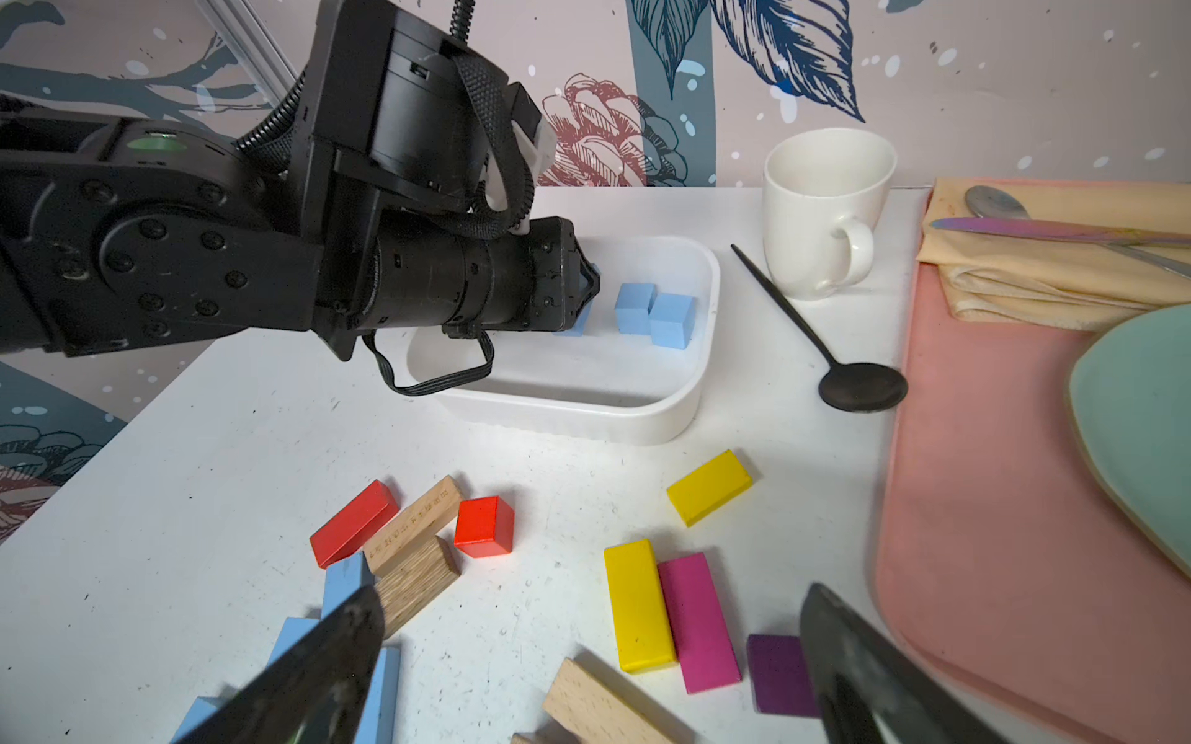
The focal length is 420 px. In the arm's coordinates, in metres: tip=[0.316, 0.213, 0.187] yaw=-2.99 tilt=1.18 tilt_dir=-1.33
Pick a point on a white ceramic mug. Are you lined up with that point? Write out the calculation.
White ceramic mug: pixel (829, 172)
Spot straight below the gripper: (665, 690)
Offset right in the picture: about 0.165 m
Offset up in the picture: about 0.293 m
Picture right, in the arm's axes = (cos(yaw), sin(yaw)) = (cos(-2.99), sin(-2.99)) = (-0.989, -0.151)
Picture up, in the arm's axes = (-sin(yaw), cos(yaw)) = (0.151, -0.989)
Move = offset right * picture right + offset up * picture up = 0.165 * (-0.989, -0.151) + 0.293 * (0.151, -0.989) = (-0.119, -0.315) m
Target = tip + move = (0.316, 0.213) + (-0.119, -0.315) = (0.197, -0.102) m
Distance to move = sqrt((-0.119)^2 + (-0.315)^2) = 0.337 m
Lined up (within 0.02 m)? 0.337 >= 0.02, so no
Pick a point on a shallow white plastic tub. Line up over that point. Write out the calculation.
Shallow white plastic tub: pixel (605, 385)
Spot straight below the gripper: (665, 690)
Offset right in the picture: about -0.028 m
Offset up in the picture: about 0.194 m
Picture right, in the arm's axes = (cos(yaw), sin(yaw)) = (cos(-2.99), sin(-2.99)) = (-0.989, -0.151)
Picture up, in the arm's axes = (-sin(yaw), cos(yaw)) = (0.151, -0.989)
Move = offset right * picture right + offset up * picture up = -0.028 * (-0.989, -0.151) + 0.194 * (0.151, -0.989) = (0.057, -0.188) m
Target = tip + move = (0.316, 0.213) + (0.057, -0.188) = (0.373, 0.025) m
Distance to move = sqrt(0.057^2 + (-0.188)^2) = 0.196 m
Lined up already (within 0.02 m)? 0.196 >= 0.02, so no
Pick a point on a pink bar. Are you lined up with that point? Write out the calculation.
Pink bar: pixel (688, 590)
Spot straight below the gripper: (665, 690)
Offset right in the picture: about 0.019 m
Offset up in the picture: about 0.042 m
Picture right, in the arm's axes = (cos(yaw), sin(yaw)) = (cos(-2.99), sin(-2.99)) = (-0.989, -0.151)
Picture up, in the arm's axes = (-sin(yaw), cos(yaw)) = (0.151, -0.989)
Move = offset right * picture right + offset up * picture up = 0.019 * (-0.989, -0.151) + 0.042 * (0.151, -0.989) = (-0.012, -0.044) m
Target = tip + move = (0.316, 0.213) + (-0.012, -0.044) = (0.304, 0.169) m
Distance to move = sqrt((-0.012)^2 + (-0.044)^2) = 0.046 m
Lined up (within 0.02 m)? 0.046 >= 0.02, so no
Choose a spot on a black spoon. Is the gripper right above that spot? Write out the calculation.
Black spoon: pixel (858, 389)
Spot straight below the gripper: (665, 690)
Offset right in the picture: about 0.145 m
Offset up in the picture: about 0.148 m
Picture right, in the arm's axes = (cos(yaw), sin(yaw)) = (cos(-2.99), sin(-2.99)) = (-0.989, -0.151)
Picture up, in the arm's axes = (-sin(yaw), cos(yaw)) = (0.151, -0.989)
Move = offset right * picture right + offset up * picture up = 0.145 * (-0.989, -0.151) + 0.148 * (0.151, -0.989) = (-0.121, -0.168) m
Target = tip + move = (0.316, 0.213) + (-0.121, -0.168) = (0.195, 0.045) m
Distance to move = sqrt((-0.121)^2 + (-0.168)^2) = 0.207 m
Lined up (within 0.02 m)? 0.207 >= 0.02, so no
